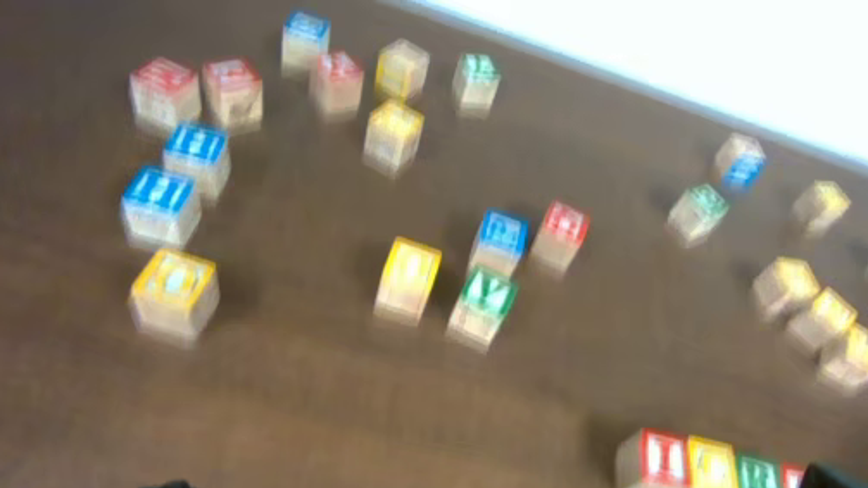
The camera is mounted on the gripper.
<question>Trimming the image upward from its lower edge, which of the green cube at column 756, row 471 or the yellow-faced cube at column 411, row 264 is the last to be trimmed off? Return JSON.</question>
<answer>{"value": "the yellow-faced cube"}</answer>
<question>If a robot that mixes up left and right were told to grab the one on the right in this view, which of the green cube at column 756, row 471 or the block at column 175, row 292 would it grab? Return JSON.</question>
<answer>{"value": "the block"}</answer>
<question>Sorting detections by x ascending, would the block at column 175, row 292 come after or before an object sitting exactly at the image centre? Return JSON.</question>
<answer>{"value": "before"}</answer>
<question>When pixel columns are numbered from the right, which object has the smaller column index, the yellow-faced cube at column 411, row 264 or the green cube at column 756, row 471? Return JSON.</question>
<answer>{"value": "the green cube"}</answer>
